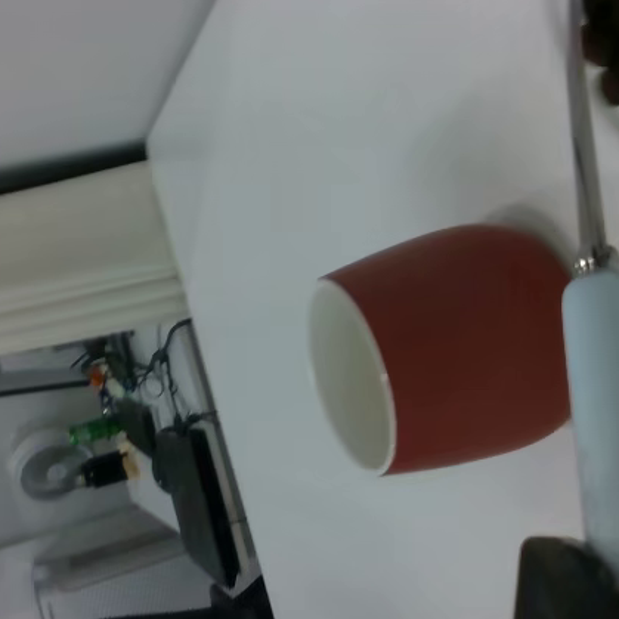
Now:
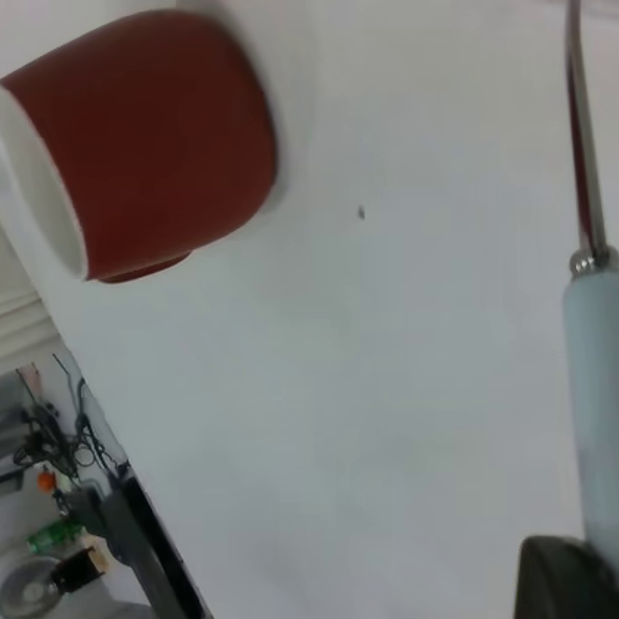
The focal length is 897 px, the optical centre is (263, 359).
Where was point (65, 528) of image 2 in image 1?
[105, 427]
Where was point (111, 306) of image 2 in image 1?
[270, 346]
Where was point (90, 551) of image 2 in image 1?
[124, 457]
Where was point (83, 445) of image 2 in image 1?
[154, 376]
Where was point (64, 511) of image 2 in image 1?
[107, 411]
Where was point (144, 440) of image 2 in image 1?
[254, 456]
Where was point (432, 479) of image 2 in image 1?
out of view
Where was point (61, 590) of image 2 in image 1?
[88, 483]
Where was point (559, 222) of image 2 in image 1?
out of view
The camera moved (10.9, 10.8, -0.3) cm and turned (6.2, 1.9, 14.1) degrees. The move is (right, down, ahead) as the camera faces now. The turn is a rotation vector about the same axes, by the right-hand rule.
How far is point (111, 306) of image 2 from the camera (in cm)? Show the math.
Match in image 1: (270, 346)
Lens distortion: small
Without the rotation = (270, 346) rotated by (-6.2, -1.9, -14.1) degrees = (249, 445)
Shift in y = 445 − 306 = 139 px
Pixels from centre = 445 − 359 = 86 px
Depth = (focal length × move down − pixels from centre × move ahead) / shift = (897 × 10.8 − 86 × (-0.3)) / 139 = (9687.6 − (-25.8)) / 139 = 9713.4 / 139 = 69.9 cm
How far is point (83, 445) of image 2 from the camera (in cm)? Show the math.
Match in image 1: (154, 376)
Lens distortion: small
Without the rotation = (154, 376) rotated by (-6.2, -1.9, -14.1) degrees = (142, 503)
Shift in x = 142 − 83 = 59 px
Pixels from centre = 142 − 263 = -121 px
Depth = (focal length × move right − pixels from centre × move ahead) / shift = (897 × 10.9 − (-121) × (-0.3)) / 59 = (9777.3 − 36.3) / 59 = 9741 / 59 = 165.1 cm
